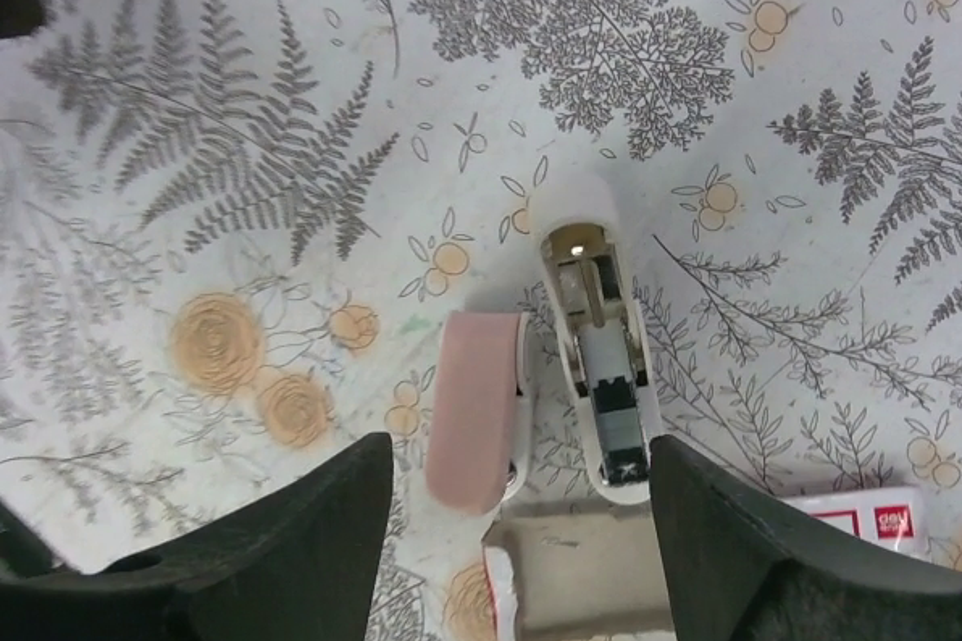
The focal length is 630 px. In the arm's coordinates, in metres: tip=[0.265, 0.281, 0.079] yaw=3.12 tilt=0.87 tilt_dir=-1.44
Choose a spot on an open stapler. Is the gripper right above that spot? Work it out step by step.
Open stapler: pixel (599, 365)
Where the gripper would land: (557, 422)
Error right in the image ≈ 0.016 m
Error up in the image ≈ 0.020 m
Image right, in the arm's axes = (cos(yaw), sin(yaw)) = (cos(3.12), sin(3.12)) = (-1.000, 0.022)
Image up, in the arm's axes = (-sin(yaw), cos(yaw)) = (-0.022, -1.000)
Move = error right × image right + error up × image up = 0.016 × (-1.000, 0.022) + 0.020 × (-0.022, -1.000) = (-0.016, -0.020) m
Goal = tip + move = (0.265, 0.281) + (-0.016, -0.020) = (0.249, 0.261) m
Length of the move = √((-0.016)² + (-0.020)²) = 0.026 m
Lined up (within 0.02 m)? 0.026 ≥ 0.02, so no
